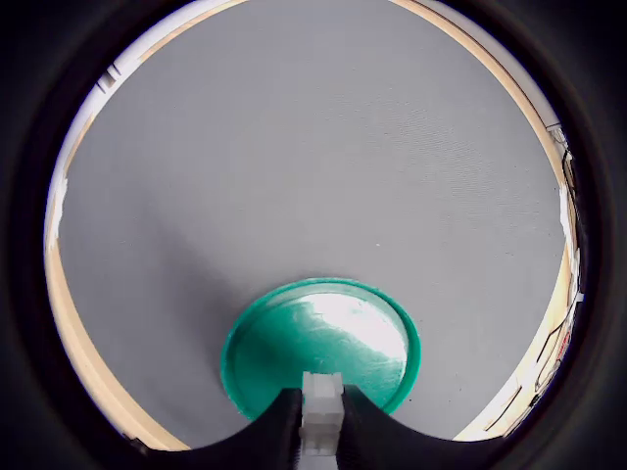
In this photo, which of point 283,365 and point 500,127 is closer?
point 283,365

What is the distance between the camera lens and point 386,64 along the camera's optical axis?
0.12 meters

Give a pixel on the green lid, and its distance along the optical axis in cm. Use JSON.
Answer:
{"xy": [323, 345], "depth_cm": 10.4}

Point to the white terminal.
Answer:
[321,417]

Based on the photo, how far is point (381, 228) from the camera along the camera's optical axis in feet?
0.36

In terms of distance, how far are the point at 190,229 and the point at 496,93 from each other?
0.23 metres

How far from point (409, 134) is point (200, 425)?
0.19 metres

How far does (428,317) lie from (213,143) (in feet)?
0.40

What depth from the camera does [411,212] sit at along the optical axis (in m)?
0.11

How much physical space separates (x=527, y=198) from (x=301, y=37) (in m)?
0.18

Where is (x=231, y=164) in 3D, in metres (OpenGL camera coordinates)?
(-0.035, 0.032, -0.106)

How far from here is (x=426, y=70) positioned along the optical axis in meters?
0.12

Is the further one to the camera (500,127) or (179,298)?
(500,127)

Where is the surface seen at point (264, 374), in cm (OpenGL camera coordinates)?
(-2.2, -5.5, -10.1)

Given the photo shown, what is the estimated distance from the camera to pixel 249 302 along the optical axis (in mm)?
105

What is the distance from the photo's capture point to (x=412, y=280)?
11.1 cm

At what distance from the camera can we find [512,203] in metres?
0.12

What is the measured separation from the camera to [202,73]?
10.5 cm
